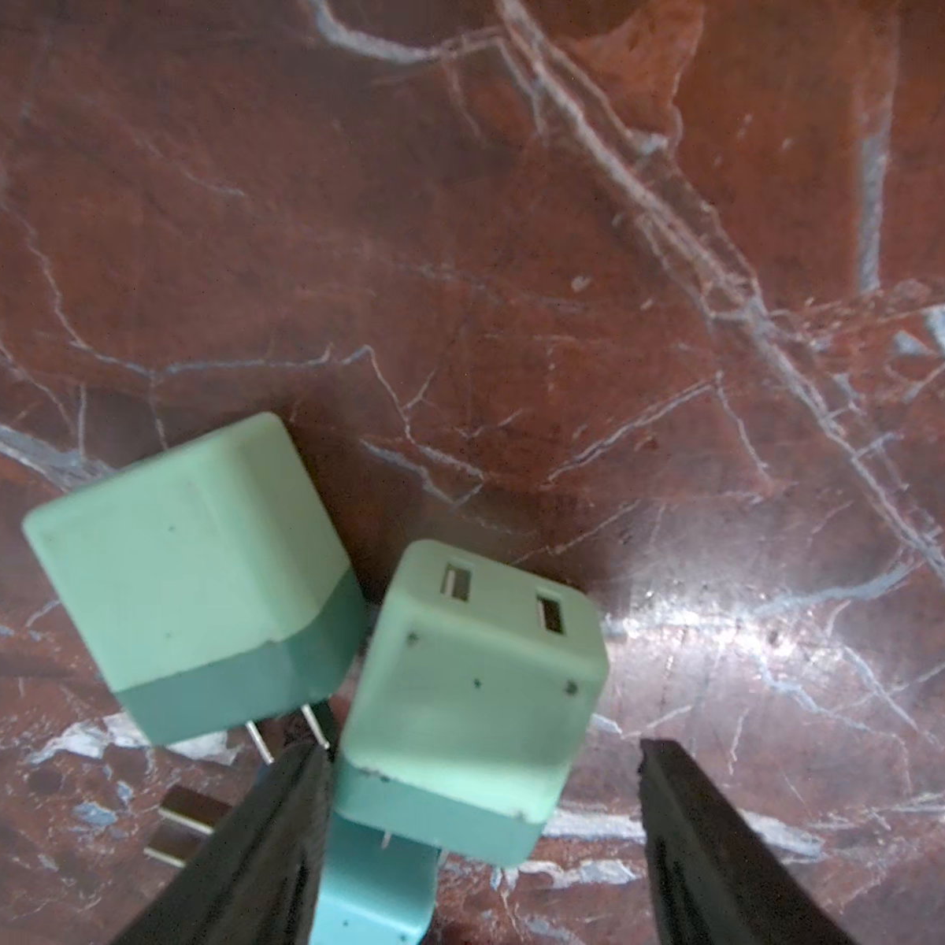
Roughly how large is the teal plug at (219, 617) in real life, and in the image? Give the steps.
Physical span ≈ 4.5 cm
Opposite edges: (147, 459), (264, 717)
Span in the image = √((264 - 147)² + (717 - 459)²) = 283 px
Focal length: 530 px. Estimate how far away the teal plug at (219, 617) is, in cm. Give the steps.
Distance = focal length × physical span / span in the image = 530 × 4.5 / 283 = 8.4 cm
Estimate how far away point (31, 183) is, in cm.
9.2
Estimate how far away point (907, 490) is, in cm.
10.0
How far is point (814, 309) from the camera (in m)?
0.091
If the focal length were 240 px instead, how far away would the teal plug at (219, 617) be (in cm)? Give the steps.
Distance = focal length × physical span / span in the image = 240 × 4.5 / 283 = 3.8 cm
